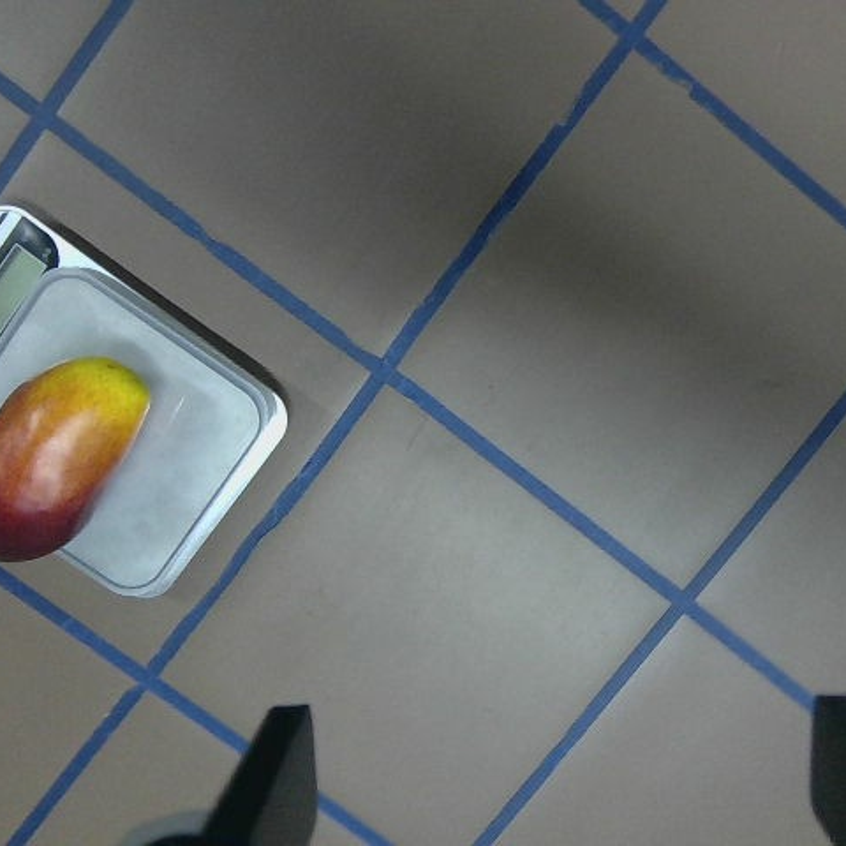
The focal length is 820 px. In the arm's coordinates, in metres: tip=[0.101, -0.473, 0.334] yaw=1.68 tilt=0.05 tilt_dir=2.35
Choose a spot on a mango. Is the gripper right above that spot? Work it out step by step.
Mango: at (39, 467)
Spot straight below the gripper: (497, 472)
Offset right in the image ≈ -0.225 m
Offset up in the image ≈ 0.022 m
Image right, in the arm's axes = (cos(yaw), sin(yaw)) = (cos(1.68), sin(1.68)) = (-0.109, 0.994)
Image up, in the arm's axes = (-sin(yaw), cos(yaw)) = (-0.994, -0.109)
Move = offset right * image right + offset up * image up = -0.225 * (-0.109, 0.994) + 0.022 * (-0.994, -0.109) = (0.003, -0.226) m
Goal = tip + move = (0.101, -0.473) + (0.003, -0.226) = (0.104, -0.699) m
Distance to move = sqrt(0.003^2 + (-0.226)^2) = 0.226 m
Lined up (within 0.02 m)? 0.226 >= 0.02, so no
